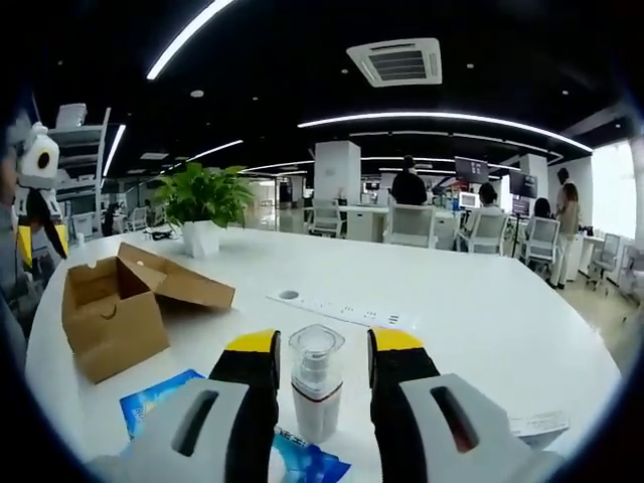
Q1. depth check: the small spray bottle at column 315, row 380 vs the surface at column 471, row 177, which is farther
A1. surface at column 471, row 177

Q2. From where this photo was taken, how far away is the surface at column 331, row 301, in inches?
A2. 15.7

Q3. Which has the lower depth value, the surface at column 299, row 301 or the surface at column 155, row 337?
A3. surface at column 155, row 337

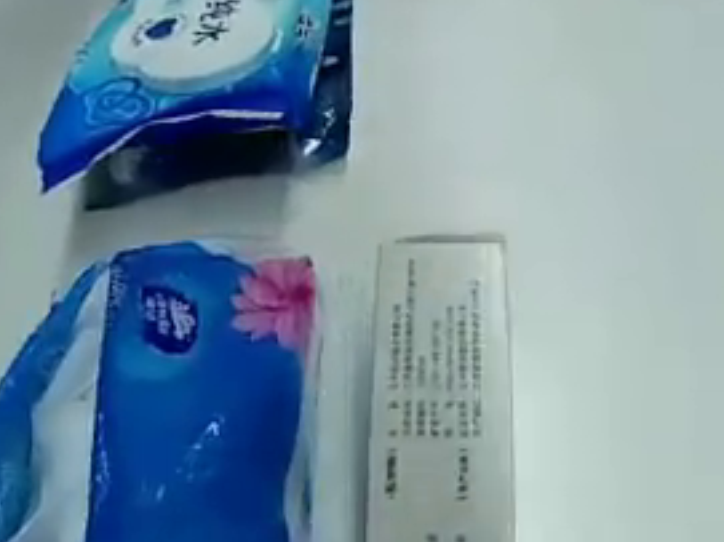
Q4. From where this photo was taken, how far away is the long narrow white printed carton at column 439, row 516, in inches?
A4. 3.5

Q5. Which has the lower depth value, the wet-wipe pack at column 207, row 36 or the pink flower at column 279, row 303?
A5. pink flower

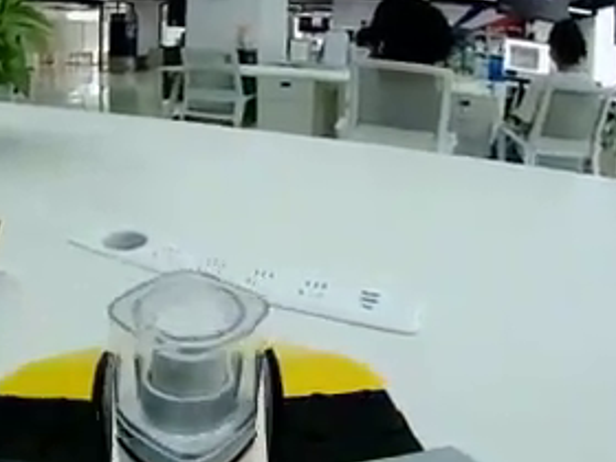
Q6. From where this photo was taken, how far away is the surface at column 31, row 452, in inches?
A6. 2.4

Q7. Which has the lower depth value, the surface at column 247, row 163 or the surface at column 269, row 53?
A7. surface at column 247, row 163

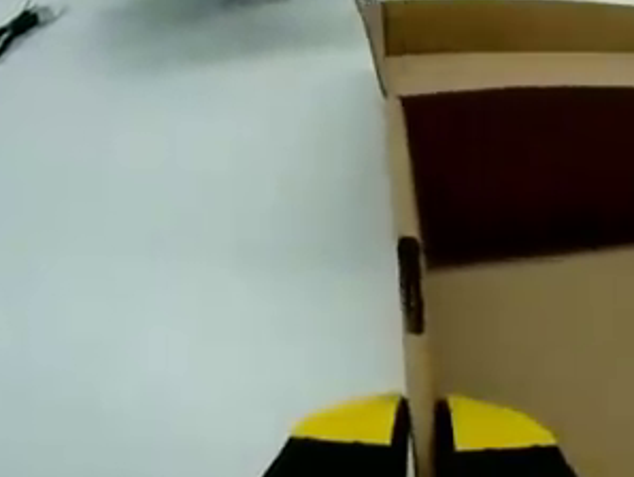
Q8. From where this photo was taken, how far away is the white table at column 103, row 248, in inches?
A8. 10.5

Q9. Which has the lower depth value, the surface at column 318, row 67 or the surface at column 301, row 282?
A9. surface at column 301, row 282

